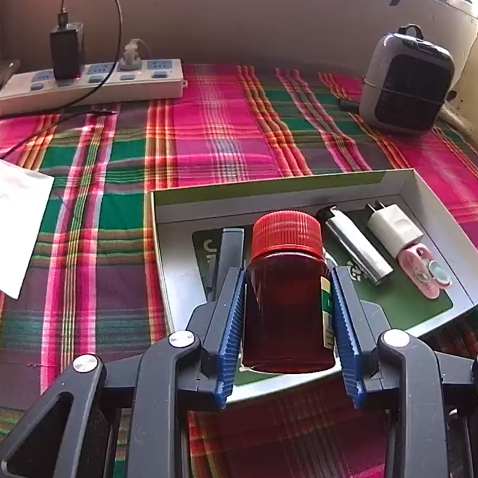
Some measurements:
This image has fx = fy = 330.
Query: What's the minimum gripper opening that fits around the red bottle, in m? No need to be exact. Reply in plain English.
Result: Around 0.03 m, I'd say.
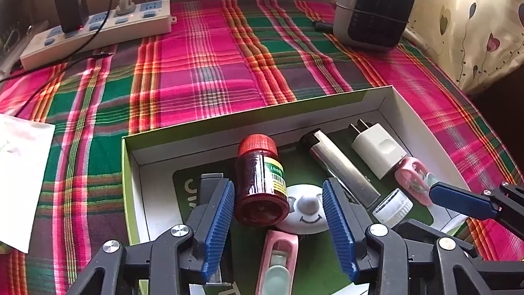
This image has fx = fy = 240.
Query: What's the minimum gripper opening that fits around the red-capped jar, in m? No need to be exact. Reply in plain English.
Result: Around 0.03 m, I'd say.
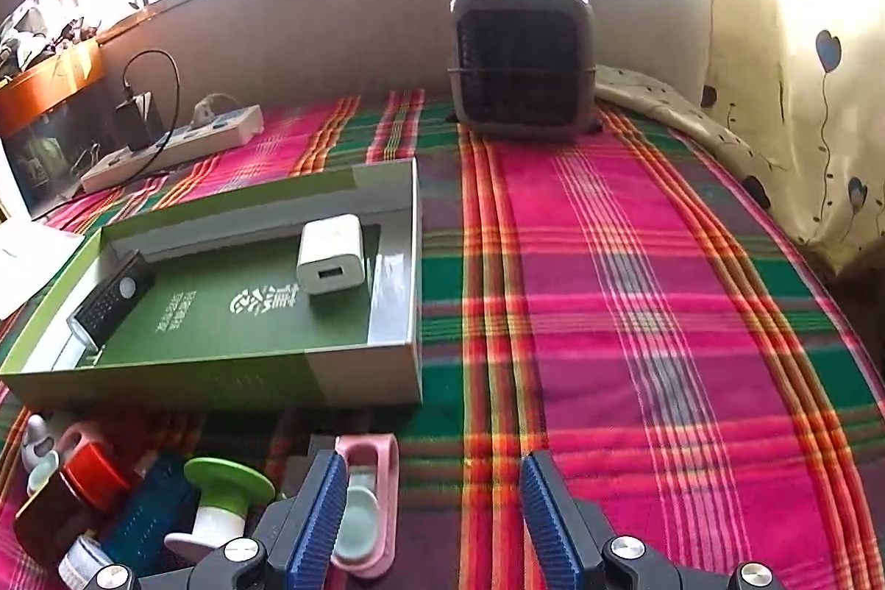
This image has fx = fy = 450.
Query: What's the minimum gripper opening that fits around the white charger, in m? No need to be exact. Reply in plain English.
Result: Around 0.03 m, I'd say.
